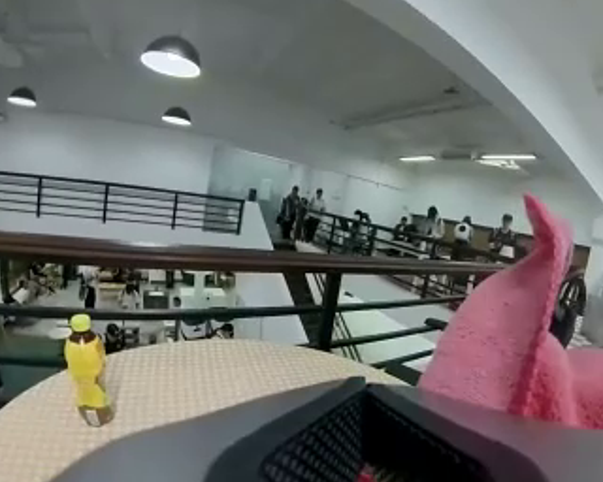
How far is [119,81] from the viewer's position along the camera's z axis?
5346 millimetres

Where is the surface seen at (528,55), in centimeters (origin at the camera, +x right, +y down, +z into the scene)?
(183.6, -162.2, 164.5)

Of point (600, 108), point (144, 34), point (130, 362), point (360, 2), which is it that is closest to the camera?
point (130, 362)

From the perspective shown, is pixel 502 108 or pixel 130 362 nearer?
pixel 130 362

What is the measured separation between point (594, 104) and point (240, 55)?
238.62 inches

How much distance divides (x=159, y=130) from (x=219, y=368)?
24.019 ft

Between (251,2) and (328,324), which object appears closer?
(328,324)

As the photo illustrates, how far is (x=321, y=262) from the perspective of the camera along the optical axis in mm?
1183

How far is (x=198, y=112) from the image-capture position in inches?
246.89

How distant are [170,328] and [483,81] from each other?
8286 millimetres

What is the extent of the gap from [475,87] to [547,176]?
590.7 centimetres

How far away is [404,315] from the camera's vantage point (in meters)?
4.104

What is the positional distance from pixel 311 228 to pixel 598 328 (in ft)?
23.660

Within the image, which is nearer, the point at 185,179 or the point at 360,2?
the point at 360,2

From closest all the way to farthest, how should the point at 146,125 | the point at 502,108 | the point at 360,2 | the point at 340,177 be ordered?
1. the point at 360,2
2. the point at 502,108
3. the point at 146,125
4. the point at 340,177

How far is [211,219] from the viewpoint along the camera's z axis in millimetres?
7450

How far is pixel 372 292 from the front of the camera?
5321 millimetres

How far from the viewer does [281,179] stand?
8137mm

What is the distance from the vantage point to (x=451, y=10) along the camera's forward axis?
3.923 ft

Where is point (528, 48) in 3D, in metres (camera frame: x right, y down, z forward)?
(1.845, -1.701, 1.635)

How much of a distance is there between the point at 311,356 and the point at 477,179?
24.416ft

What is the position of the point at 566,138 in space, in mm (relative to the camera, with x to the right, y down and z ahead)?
(2744, -1132, 2085)

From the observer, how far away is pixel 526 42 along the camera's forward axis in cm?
162.5
